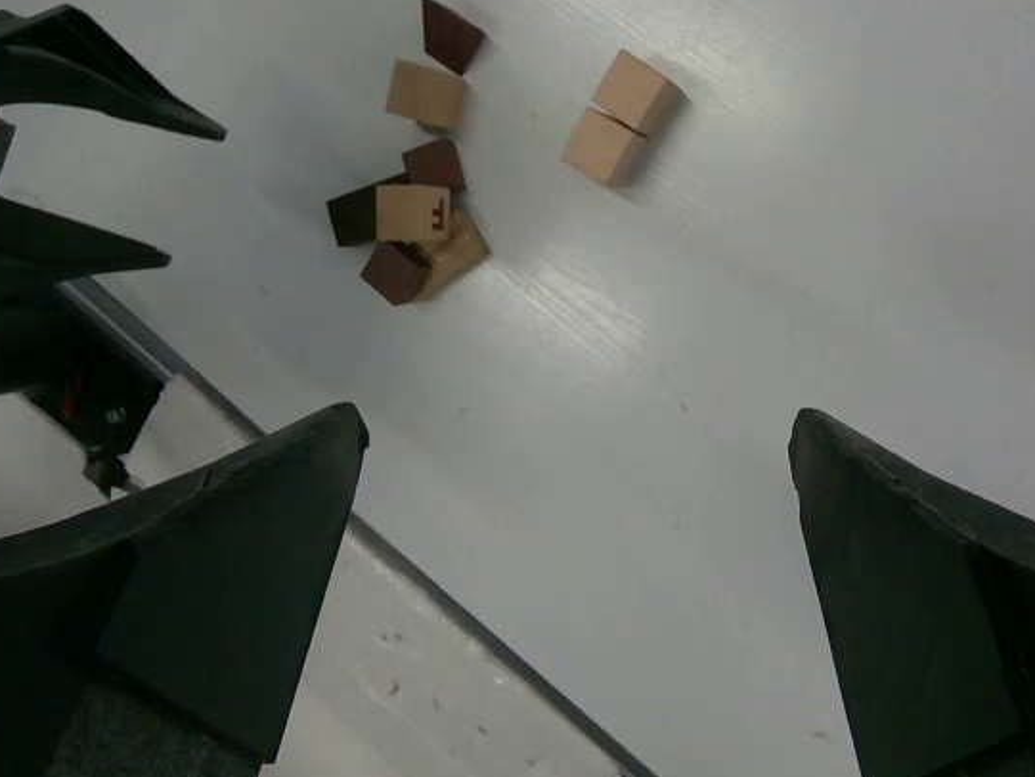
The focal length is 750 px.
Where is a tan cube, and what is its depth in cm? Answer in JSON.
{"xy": [634, 92], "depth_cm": 37.6}
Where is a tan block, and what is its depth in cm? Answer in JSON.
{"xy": [429, 96], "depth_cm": 41.3}
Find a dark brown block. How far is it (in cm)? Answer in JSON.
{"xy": [452, 39], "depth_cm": 41.8}
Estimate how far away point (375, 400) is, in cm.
48.2
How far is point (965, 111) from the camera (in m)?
0.355
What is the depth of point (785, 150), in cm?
38.4
